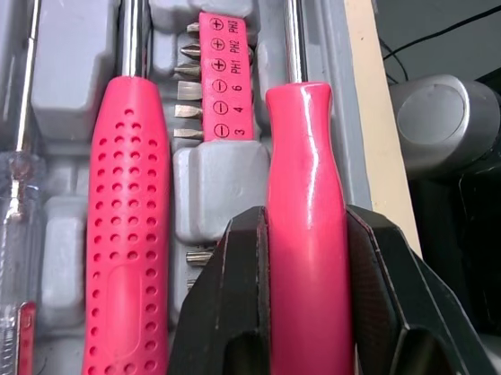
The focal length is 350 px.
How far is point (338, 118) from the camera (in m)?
0.109
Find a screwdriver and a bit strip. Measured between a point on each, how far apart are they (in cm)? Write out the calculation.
Screwdriver: pixel (303, 206), depth ~ 8.6 cm
Bit strip: pixel (214, 77), depth ~ 11.0 cm
Difference in the image plane ~ 4.9 cm
Depth difference = 11.0 - 8.6 = 2.4 cm
Distance = sqrt(difference in the image plane**2 + depth difference**2) = sqrt(4.9**2 + 2.4**2) = 5.5 cm
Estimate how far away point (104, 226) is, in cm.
9.1
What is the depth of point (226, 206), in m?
0.096
